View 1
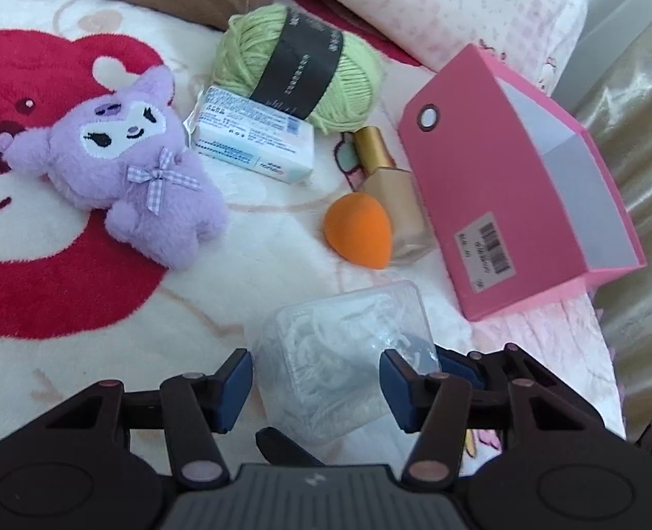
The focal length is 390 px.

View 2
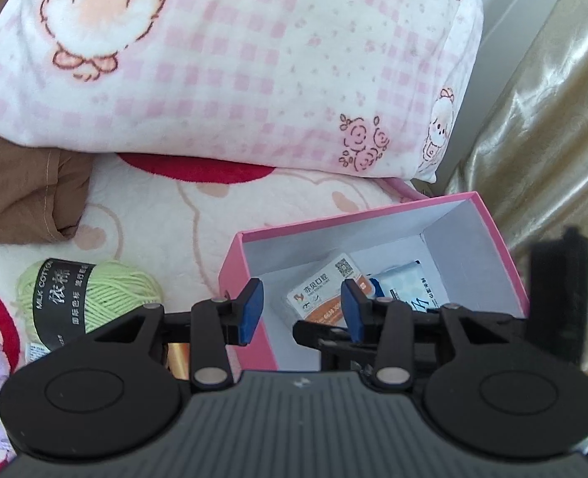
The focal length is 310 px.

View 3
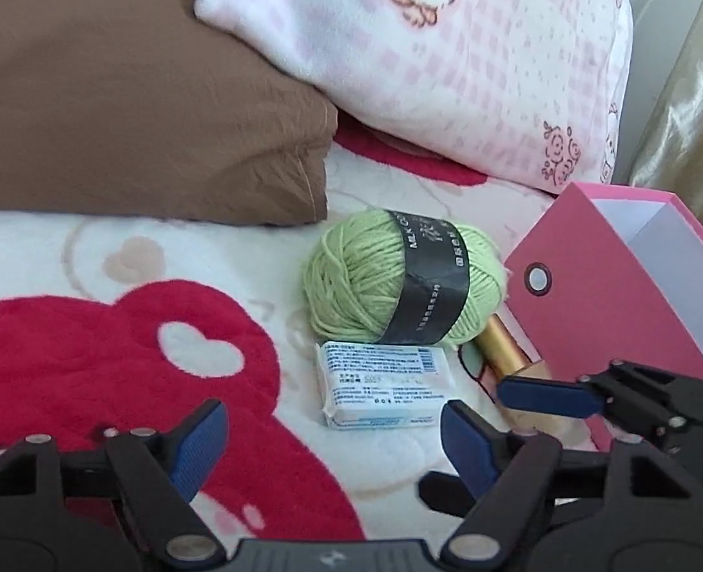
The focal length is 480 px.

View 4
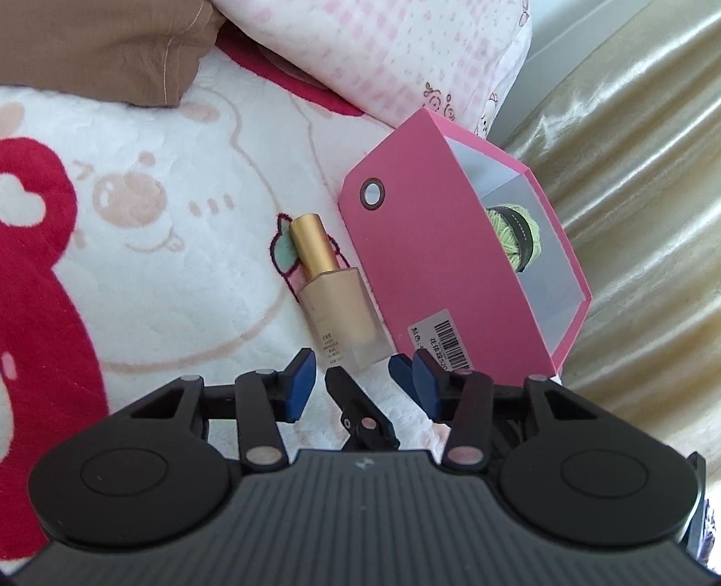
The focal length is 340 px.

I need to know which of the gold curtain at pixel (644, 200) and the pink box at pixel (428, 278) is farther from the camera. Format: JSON {"result": "gold curtain"}
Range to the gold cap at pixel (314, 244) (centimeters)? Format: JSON {"result_cm": 22.6}
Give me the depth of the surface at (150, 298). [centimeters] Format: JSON {"result_cm": 15.1}
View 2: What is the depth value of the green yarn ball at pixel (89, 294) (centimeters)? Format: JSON {"result_cm": 17.2}
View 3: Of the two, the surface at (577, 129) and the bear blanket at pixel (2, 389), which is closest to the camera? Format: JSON {"result": "bear blanket at pixel (2, 389)"}
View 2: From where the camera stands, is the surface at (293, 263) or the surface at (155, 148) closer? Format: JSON {"result": "surface at (155, 148)"}
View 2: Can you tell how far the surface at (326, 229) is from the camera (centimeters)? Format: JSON {"result_cm": 23.9}
